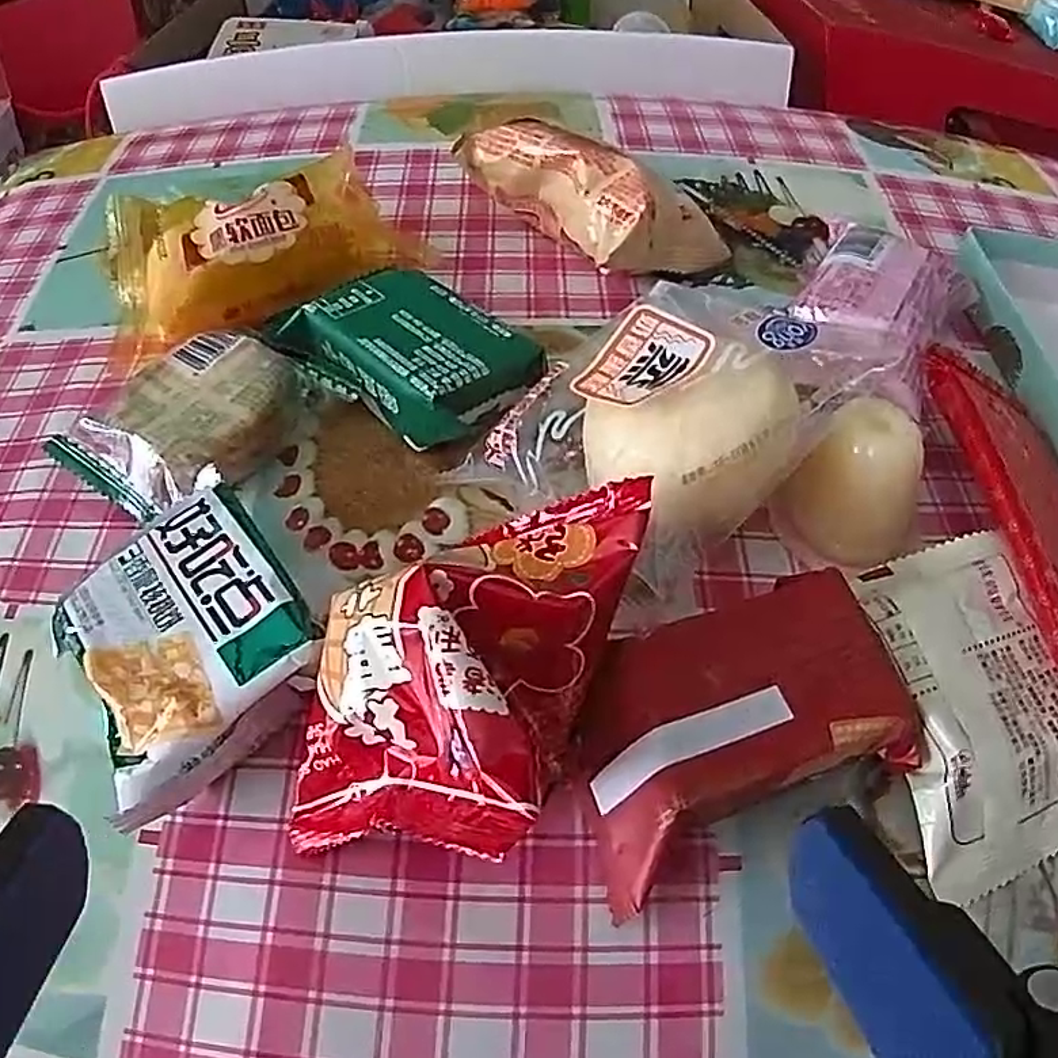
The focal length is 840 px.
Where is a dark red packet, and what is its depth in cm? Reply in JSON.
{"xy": [735, 715], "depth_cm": 15.7}
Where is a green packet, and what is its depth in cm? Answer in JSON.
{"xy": [425, 353], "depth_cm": 22.6}
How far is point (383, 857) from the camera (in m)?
0.17
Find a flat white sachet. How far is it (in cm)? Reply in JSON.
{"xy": [1003, 715], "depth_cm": 15.3}
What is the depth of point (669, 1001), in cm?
14.5
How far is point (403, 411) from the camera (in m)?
0.23
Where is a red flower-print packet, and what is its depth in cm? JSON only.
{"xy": [463, 689], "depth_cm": 13.5}
